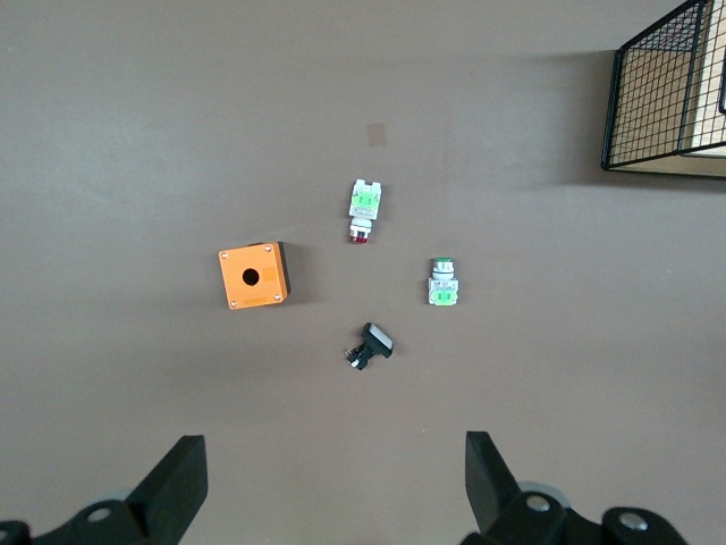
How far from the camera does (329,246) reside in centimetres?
62.0

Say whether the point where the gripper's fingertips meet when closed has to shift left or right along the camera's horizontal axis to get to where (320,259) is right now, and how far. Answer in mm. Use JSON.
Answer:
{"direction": "left", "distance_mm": 55}

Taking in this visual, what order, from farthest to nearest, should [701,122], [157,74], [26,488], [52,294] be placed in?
[26,488]
[52,294]
[157,74]
[701,122]

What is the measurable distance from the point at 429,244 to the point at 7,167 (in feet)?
1.96

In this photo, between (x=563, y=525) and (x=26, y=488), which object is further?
(x=26, y=488)

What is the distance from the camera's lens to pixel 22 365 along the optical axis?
2.127ft

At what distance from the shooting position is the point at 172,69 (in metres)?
0.59

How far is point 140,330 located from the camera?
639 mm

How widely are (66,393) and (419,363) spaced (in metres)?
0.53

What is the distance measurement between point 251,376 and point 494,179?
447 mm

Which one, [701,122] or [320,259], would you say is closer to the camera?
[701,122]

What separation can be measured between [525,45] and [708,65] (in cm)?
22.6

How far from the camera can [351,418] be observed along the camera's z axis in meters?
0.66

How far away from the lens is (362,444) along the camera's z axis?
662mm

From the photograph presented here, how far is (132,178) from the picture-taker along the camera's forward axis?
1.998 feet

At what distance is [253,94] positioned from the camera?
0.59 metres

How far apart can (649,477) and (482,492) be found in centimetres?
71.3

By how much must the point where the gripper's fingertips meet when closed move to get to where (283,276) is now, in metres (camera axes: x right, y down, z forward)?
(-0.100, -0.064, 0.420)

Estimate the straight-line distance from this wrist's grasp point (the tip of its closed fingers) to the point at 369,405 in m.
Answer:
0.51

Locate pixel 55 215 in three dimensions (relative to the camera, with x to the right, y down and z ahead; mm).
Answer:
(-441, -88, 617)

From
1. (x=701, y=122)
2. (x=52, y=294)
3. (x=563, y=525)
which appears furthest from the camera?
(x=52, y=294)

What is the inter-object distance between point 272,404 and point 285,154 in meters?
0.36

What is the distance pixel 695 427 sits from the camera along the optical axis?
2.145 feet

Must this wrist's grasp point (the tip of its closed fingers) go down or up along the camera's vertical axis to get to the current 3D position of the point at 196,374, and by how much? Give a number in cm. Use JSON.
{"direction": "down", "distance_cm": 8.1}

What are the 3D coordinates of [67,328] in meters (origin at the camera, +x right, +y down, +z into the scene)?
(-0.439, 0.075, 0.640)

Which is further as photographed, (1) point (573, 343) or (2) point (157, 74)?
(1) point (573, 343)

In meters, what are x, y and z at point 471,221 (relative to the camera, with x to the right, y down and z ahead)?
(0.146, -0.077, 0.614)
